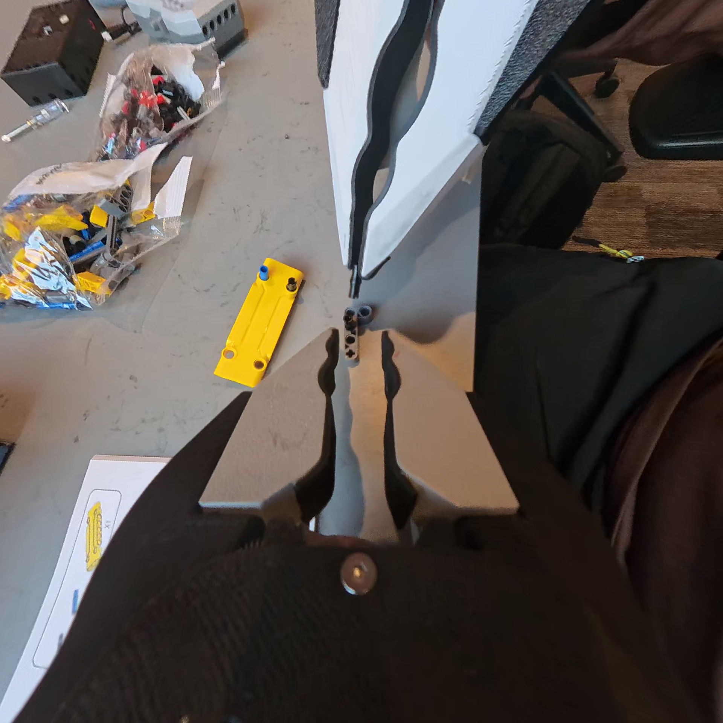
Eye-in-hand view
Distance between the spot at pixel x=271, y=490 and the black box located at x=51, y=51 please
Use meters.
Looks like 0.431 m.
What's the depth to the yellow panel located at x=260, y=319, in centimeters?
Roughly 16.7 cm from the viewpoint.
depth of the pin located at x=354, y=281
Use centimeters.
Looks like 14.3 cm.
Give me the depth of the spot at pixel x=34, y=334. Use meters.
The camera is 0.197 m from the spot at pixel x=34, y=334.
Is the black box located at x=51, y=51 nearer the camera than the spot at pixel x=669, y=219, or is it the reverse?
The nearer one is the black box located at x=51, y=51.
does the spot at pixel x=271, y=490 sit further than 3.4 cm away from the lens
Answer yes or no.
Yes.
